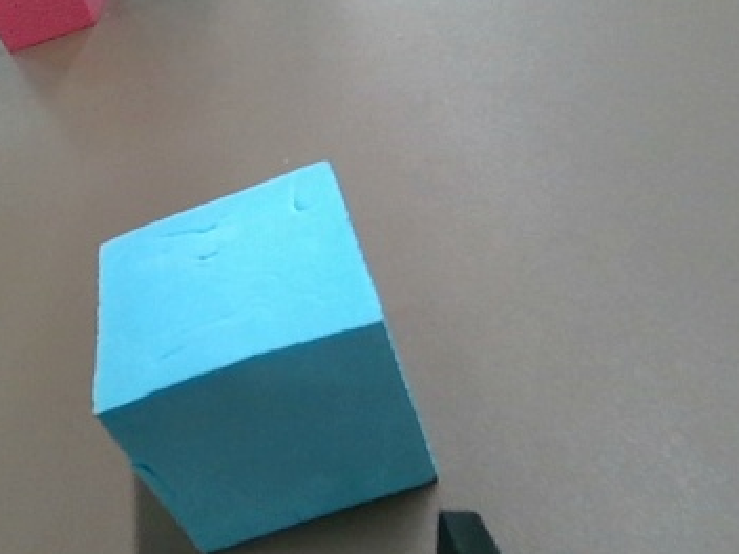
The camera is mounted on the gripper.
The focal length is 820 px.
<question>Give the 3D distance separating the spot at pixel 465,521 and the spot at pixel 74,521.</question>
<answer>12.3 cm</answer>
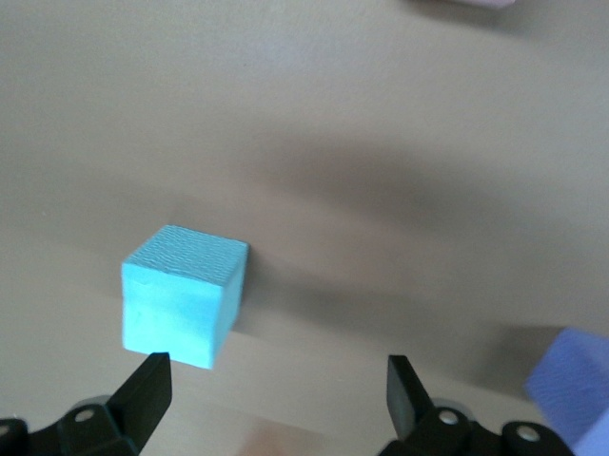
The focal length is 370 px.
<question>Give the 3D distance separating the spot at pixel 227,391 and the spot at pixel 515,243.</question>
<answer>25.7 cm</answer>
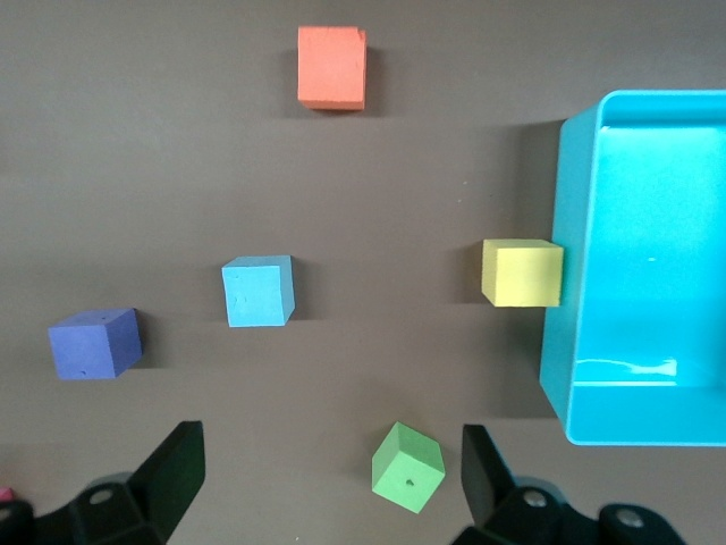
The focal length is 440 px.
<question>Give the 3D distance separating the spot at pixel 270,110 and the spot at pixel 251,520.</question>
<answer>50.7 cm</answer>
